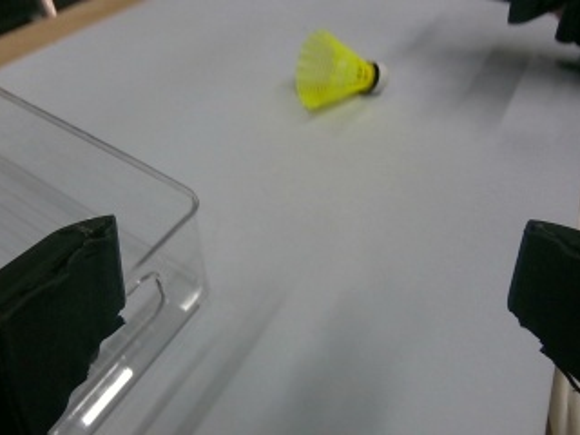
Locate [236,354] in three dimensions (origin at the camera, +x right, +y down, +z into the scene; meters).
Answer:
(-0.029, 0.073, 0.209)

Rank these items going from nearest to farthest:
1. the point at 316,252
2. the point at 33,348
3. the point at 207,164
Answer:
the point at 33,348
the point at 316,252
the point at 207,164

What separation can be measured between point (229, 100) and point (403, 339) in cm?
24.3

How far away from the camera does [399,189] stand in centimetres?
29.4

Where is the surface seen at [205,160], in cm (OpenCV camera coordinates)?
(-6.4, -4.3, 29.8)

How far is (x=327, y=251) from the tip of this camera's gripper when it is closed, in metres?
0.144

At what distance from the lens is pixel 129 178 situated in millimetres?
194

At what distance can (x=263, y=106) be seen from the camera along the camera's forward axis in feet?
1.134

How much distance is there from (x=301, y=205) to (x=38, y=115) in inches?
6.56

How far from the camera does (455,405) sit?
7.96 inches

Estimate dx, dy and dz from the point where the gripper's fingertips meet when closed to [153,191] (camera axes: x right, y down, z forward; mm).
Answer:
(-72, -20, 74)

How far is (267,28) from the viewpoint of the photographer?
1.419 feet

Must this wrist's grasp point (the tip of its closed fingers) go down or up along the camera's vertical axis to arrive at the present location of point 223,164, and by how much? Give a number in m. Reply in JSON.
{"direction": "up", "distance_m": 0.048}

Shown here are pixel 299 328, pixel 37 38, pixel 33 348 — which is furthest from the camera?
pixel 37 38

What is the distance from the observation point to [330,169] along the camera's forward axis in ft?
0.993

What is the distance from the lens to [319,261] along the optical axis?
0.820ft

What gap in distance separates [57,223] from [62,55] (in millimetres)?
210

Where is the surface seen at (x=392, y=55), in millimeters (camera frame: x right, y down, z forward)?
(108, -171, 416)

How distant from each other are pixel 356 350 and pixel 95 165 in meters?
0.176

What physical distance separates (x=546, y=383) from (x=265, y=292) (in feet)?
0.522

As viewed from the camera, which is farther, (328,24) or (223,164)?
(328,24)

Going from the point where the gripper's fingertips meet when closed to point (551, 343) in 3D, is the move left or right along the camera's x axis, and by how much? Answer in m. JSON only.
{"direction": "right", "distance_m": 0.046}

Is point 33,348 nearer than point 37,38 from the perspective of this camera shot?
Yes

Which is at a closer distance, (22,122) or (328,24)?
(22,122)

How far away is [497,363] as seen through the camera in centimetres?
21.7

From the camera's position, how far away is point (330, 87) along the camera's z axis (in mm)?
334

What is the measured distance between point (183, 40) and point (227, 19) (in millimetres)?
65
